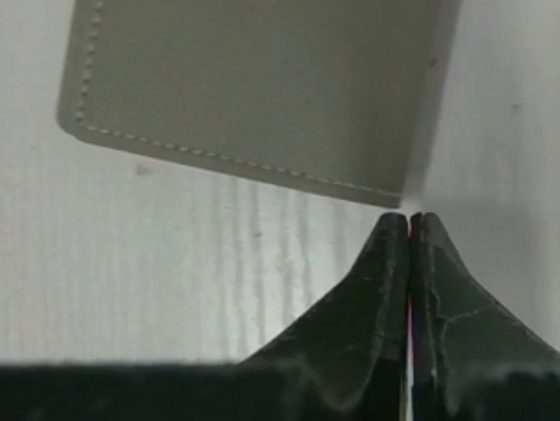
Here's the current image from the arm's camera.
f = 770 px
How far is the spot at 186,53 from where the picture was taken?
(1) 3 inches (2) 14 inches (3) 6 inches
3
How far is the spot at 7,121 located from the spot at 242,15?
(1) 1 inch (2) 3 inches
2
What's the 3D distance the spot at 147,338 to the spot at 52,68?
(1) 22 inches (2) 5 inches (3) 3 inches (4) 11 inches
3
